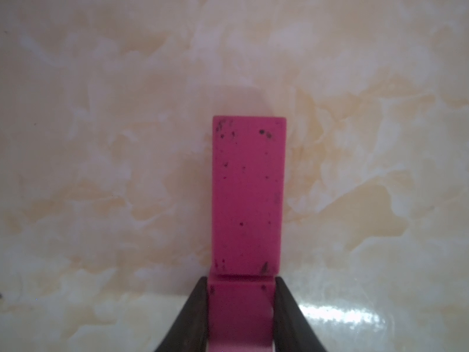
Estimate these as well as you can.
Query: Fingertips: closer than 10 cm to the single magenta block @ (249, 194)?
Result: yes
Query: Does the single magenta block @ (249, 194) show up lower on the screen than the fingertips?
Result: no
